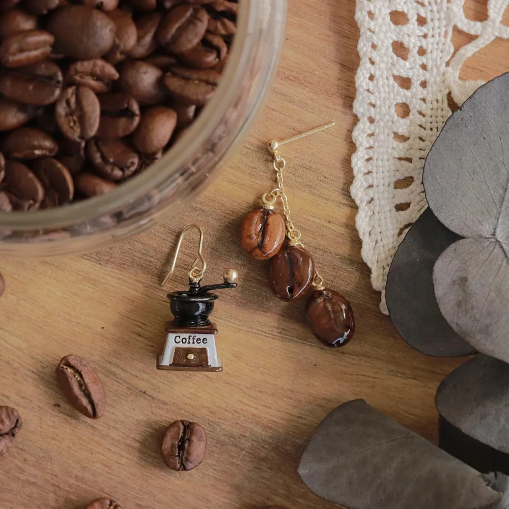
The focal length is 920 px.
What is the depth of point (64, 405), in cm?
15.1
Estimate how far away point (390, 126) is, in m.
0.153
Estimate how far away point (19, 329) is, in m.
0.150
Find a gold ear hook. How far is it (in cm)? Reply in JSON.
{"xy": [195, 267], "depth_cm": 15.3}
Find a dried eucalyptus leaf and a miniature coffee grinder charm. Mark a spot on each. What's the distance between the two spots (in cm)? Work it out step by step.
Dried eucalyptus leaf: pixel (421, 290), depth ≈ 15.0 cm
Miniature coffee grinder charm: pixel (193, 318), depth ≈ 14.6 cm
Difference across the image ≈ 3.7 cm
Depth difference = 15.0 − 14.6 = 0.4 cm
Distance = √(difference across the image² + depth difference²) = √(3.7² + 0.4²) = 3.7 cm
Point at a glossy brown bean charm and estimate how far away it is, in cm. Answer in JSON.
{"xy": [331, 317], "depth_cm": 15.0}
